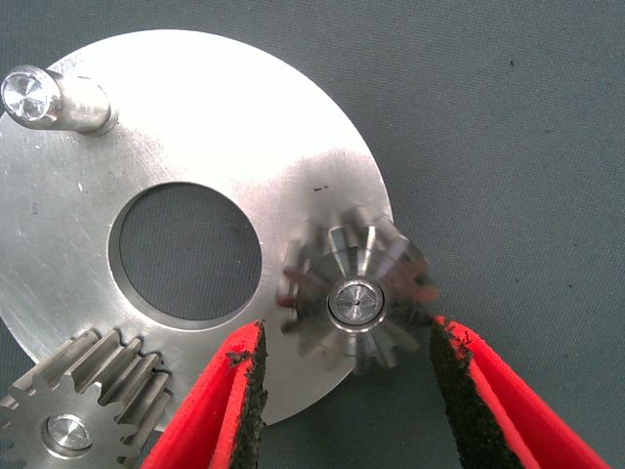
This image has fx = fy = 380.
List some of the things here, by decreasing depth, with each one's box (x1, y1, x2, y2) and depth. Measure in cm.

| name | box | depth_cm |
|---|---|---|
| round metal plate | [0, 30, 391, 428] | 10.9 |
| metal gear | [0, 330, 171, 469] | 10.2 |
| metal gear | [277, 209, 438, 373] | 9.3 |

